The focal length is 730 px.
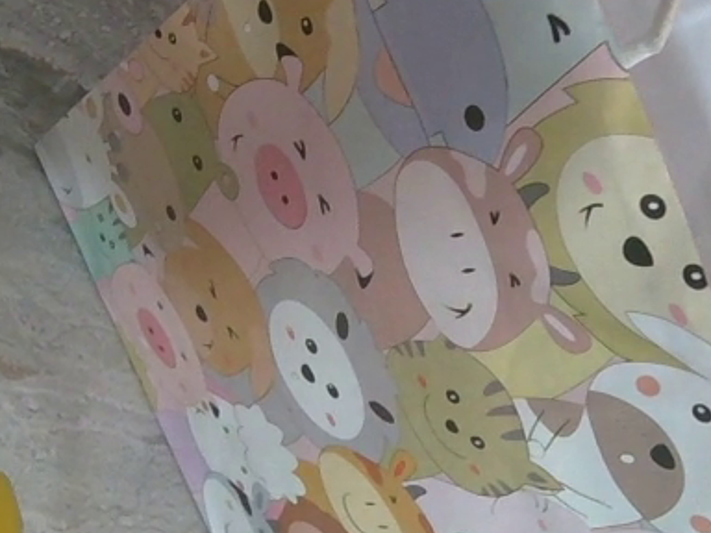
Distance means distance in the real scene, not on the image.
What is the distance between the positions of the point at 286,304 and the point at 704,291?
0.442ft

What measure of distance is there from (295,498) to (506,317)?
0.488 feet

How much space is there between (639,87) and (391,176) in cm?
6.8

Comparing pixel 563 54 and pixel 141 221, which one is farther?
pixel 141 221

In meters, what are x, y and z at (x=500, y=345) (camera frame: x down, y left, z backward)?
(0.020, -0.038, -0.188)

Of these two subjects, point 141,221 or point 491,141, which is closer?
point 491,141

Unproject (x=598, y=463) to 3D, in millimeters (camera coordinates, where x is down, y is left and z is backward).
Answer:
(50, -62, -184)

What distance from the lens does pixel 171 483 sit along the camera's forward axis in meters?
0.348

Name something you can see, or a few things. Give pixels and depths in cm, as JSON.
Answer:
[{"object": "paper bag", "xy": [397, 258], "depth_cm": 20.0}]

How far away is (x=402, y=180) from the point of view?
0.188 meters

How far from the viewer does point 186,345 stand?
303 millimetres

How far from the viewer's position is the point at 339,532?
280mm

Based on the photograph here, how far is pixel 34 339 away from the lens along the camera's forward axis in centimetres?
31.9

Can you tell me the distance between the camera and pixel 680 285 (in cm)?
15.1

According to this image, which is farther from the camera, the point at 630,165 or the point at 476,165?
the point at 476,165

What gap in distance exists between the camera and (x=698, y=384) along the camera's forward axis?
15.6 centimetres

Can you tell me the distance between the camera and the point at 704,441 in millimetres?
162

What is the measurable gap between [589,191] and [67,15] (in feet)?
0.978
